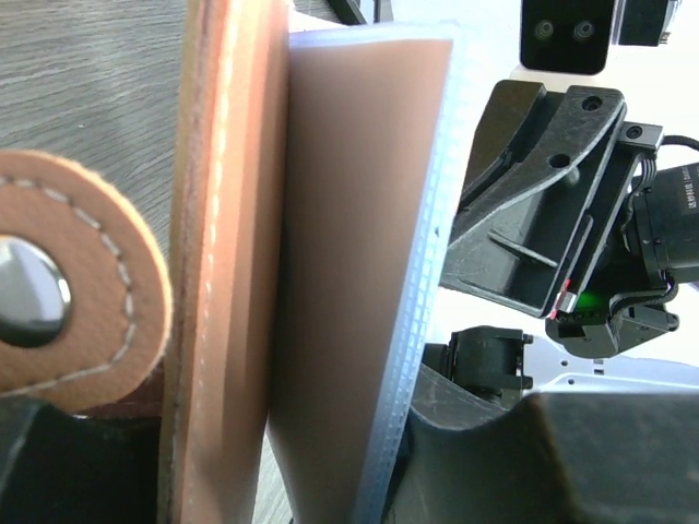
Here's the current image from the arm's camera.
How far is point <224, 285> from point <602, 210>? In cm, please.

Roughly 20.9 cm.

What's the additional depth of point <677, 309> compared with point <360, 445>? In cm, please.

Roughly 26.7 cm.

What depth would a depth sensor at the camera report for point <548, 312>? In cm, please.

Roughly 21.3 cm.

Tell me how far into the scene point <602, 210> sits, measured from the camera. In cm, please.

Roughly 22.3 cm.

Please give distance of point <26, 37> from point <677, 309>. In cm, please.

Roughly 41.4 cm.

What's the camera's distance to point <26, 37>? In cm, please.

Roughly 17.8 cm.

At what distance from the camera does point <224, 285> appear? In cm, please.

Roughly 6.2 cm.

